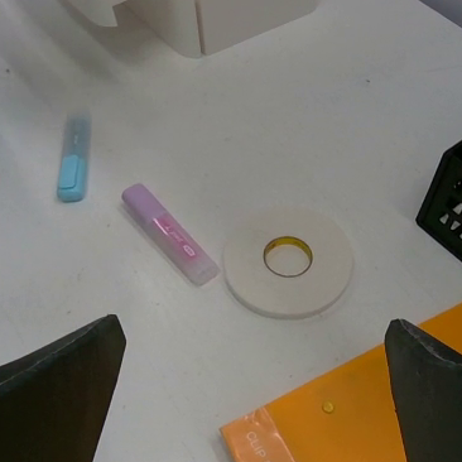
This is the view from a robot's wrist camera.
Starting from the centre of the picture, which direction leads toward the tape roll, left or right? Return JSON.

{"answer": "right"}

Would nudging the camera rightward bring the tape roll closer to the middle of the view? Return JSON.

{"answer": "yes"}

